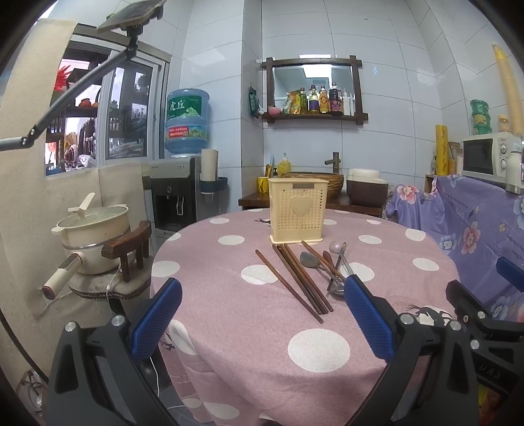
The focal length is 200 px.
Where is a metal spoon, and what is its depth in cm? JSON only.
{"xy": [337, 247], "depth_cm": 41.2}
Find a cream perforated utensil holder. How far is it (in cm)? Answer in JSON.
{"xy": [297, 202], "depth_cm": 47.0}
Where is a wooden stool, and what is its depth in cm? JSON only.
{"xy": [137, 240], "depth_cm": 50.3}
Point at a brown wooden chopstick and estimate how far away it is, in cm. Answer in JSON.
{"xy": [281, 278], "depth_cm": 34.0}
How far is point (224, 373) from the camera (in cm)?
17.5
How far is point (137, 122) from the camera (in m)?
0.991
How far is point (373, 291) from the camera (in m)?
0.283
